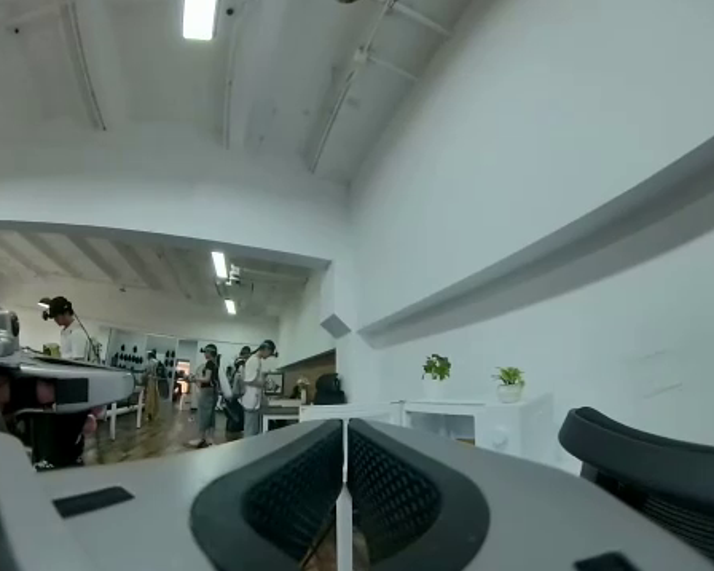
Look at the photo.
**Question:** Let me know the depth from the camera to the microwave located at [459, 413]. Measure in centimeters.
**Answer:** 60.3

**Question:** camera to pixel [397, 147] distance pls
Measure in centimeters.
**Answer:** 172.0

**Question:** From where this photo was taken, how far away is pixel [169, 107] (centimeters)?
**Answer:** 169.3

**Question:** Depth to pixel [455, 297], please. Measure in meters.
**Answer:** 1.206

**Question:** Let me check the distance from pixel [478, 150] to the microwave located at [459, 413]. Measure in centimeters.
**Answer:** 107.6

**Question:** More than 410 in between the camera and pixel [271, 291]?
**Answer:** No.

